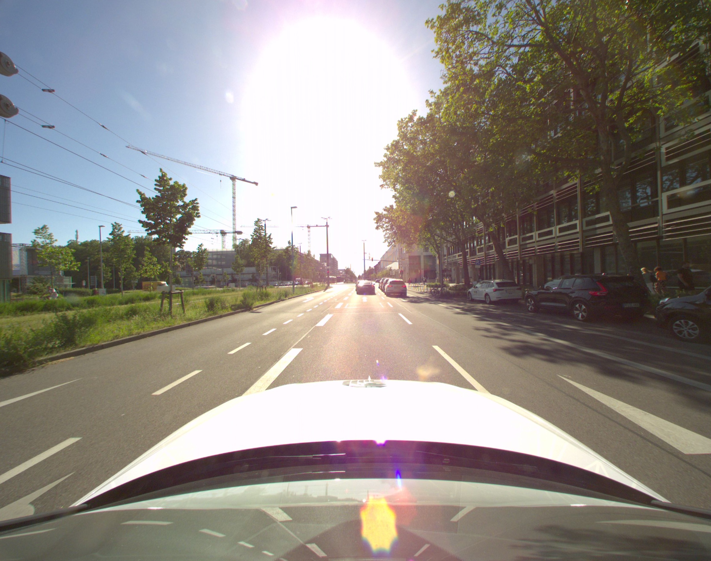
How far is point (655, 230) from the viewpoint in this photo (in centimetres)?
1447

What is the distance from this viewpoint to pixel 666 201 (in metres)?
14.0

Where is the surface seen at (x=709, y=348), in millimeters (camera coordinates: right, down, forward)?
(7370, 1449, 5611)

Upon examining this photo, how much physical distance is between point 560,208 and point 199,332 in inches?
1092

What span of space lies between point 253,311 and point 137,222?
584 cm

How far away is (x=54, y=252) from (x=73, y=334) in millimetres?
33129

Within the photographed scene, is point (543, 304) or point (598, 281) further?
point (543, 304)

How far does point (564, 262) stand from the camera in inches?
1049

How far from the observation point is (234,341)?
676cm

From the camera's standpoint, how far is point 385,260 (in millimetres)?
55871

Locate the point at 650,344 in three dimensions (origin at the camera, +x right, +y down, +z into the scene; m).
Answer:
(6.51, 1.46, 5.98)

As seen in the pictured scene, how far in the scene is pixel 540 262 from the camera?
2643 centimetres

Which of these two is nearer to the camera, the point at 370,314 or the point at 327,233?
the point at 370,314

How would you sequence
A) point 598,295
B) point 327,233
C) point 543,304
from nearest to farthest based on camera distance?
point 598,295, point 543,304, point 327,233

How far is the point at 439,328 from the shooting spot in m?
8.12

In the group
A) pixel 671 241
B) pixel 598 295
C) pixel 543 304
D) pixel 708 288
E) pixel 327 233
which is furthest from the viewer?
pixel 327 233

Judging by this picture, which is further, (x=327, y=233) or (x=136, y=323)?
(x=327, y=233)

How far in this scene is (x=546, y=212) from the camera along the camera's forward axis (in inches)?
1009

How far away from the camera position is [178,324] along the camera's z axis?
881 cm

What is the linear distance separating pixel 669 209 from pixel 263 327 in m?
20.6

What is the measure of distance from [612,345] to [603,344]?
17 centimetres

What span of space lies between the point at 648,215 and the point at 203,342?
77.5 feet

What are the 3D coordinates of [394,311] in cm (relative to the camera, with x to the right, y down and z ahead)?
(164, 155, 1291)
